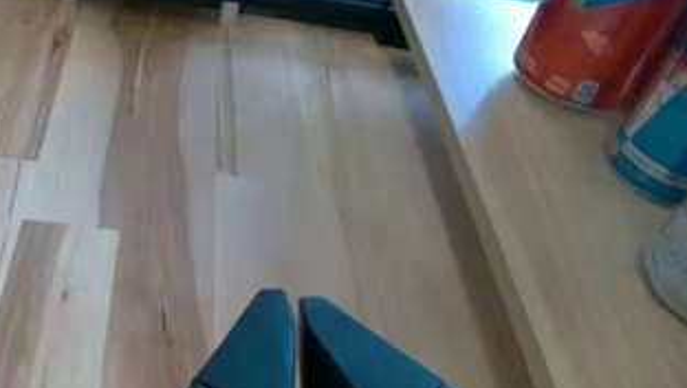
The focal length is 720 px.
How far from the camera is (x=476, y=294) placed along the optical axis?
0.357 metres

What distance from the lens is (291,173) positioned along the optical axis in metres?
0.383

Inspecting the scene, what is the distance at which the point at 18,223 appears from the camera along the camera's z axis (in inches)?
11.92

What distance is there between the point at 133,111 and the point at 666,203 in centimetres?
27.5

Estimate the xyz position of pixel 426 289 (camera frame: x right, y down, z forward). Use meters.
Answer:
(0.038, 0.046, 0.349)

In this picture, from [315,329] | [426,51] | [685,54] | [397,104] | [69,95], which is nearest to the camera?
[315,329]

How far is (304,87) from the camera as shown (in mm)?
448

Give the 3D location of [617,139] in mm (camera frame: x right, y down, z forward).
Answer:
(137, -27, 385)

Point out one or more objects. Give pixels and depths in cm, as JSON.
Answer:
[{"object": "shelf", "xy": [494, 199], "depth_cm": 34.1}]

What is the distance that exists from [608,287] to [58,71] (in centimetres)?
30.2

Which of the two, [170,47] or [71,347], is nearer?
[71,347]

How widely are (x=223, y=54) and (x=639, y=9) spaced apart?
9.19 inches

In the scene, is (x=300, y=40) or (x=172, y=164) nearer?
(x=172, y=164)

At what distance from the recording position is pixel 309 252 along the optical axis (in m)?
0.343

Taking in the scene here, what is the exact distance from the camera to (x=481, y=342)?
33.4 cm

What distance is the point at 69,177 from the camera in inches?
13.10

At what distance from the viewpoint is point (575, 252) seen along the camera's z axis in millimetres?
328

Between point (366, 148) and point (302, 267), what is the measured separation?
0.108 m
